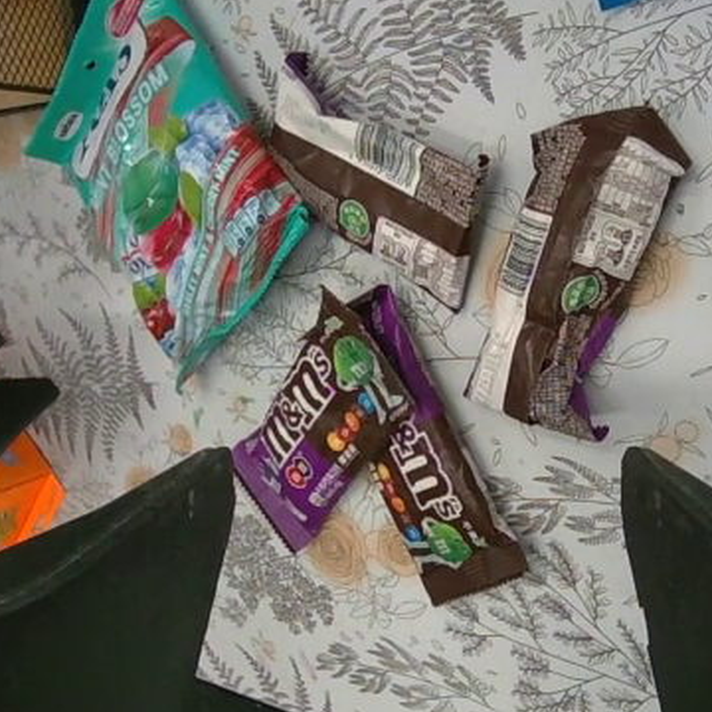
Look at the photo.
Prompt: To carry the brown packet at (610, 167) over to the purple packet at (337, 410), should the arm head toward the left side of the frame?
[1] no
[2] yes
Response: 2

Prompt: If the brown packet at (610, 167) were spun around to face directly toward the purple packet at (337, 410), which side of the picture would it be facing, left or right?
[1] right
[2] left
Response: 2

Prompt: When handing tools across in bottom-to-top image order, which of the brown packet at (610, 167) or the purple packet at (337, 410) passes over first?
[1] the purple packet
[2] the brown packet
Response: 1

